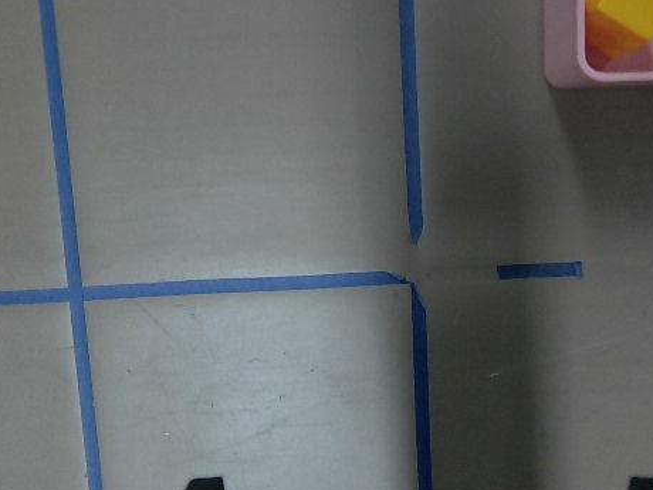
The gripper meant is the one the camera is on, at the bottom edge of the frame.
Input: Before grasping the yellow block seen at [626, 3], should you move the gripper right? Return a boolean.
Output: True
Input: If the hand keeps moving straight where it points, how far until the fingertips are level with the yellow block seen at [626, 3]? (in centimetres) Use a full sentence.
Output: To be level with the yellow block seen at [626, 3], the gripper must still advance 24.0 centimetres.
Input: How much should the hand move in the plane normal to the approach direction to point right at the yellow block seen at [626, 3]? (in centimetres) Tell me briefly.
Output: It's 12.8 centimetres to the right and 17.4 centimetres up.
